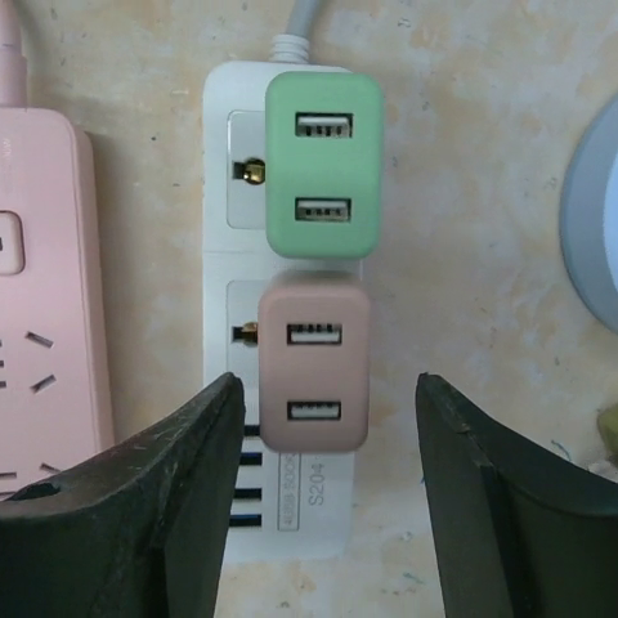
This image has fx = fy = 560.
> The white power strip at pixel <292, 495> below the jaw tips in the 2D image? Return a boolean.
True.
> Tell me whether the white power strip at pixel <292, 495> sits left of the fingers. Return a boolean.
true
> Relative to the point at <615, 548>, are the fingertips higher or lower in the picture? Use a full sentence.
In the picture, the fingertips appear higher than the point at <615, 548>.
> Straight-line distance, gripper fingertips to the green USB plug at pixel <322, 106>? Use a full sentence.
Measured at the fingertips, my distance to the green USB plug at pixel <322, 106> is 7.1 cm.
